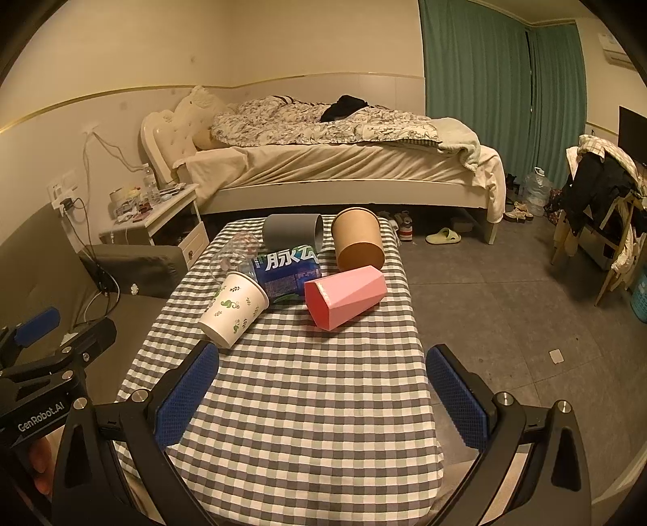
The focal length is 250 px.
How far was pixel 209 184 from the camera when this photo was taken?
49.61 inches

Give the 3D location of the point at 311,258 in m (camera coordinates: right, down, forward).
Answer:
(-0.016, -0.018, 0.338)

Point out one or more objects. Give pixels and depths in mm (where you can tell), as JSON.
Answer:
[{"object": "blue-labelled bottle", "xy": [287, 269], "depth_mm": 329}, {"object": "clear plastic cup", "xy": [234, 251]}, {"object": "brown paper cup", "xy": [358, 238], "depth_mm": 360}, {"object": "grey cup", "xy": [293, 231], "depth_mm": 426}, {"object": "checkered table", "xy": [307, 408], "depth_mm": 233}, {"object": "pink hexagonal cup", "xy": [343, 296], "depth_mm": 289}]

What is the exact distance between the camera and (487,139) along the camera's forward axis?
222.5 centimetres

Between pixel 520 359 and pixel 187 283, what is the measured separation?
114.1 cm

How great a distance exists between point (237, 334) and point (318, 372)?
4.26 inches

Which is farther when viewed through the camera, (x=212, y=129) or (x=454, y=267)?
(x=212, y=129)

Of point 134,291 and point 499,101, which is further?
point 499,101

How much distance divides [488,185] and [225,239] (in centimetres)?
137.2

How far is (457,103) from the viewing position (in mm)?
2050

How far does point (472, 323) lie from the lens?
913mm

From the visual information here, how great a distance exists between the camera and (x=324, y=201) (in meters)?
1.30

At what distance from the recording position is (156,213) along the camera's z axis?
2.918ft

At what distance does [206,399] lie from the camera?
0.24 m

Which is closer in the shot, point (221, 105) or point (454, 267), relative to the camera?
point (454, 267)

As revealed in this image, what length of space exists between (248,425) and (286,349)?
0.353ft

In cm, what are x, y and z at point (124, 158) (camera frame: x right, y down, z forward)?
(-111.3, -63.6, 94.8)

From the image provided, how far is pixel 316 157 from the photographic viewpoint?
1.19 metres
